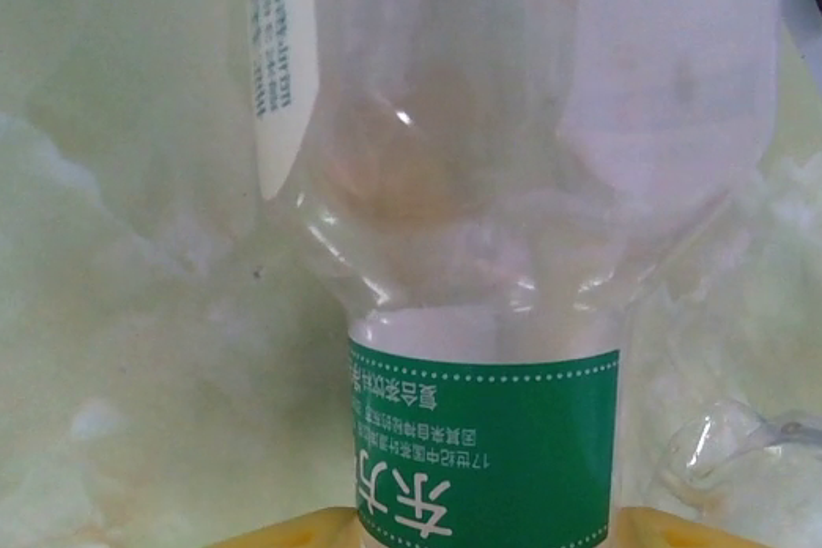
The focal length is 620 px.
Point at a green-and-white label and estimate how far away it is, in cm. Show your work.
Location: (484, 459)
Edges: (358, 455), (611, 462)
Size in pixels = √((611 - 358)² + (462 - 455)²) = 253 px
Physical size ≈ 3.5 cm
Depth = focal length × physical size / size in pixels = 620 × 3.5 / 253 = 8.6 cm
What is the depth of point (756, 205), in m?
0.160
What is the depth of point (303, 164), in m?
0.097
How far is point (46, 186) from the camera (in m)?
0.089
